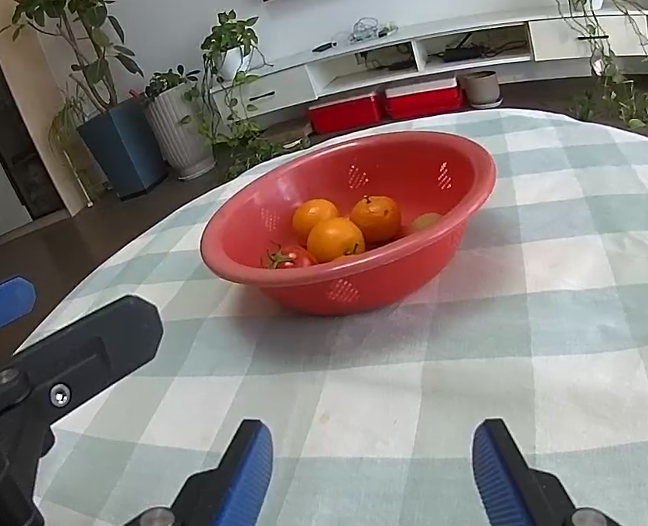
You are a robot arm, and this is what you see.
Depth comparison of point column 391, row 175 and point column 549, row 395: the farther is point column 391, row 175.
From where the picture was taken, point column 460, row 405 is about 20.0cm away.
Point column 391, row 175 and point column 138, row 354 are 28.7cm apart.
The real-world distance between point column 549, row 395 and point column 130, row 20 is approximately 284.4cm.
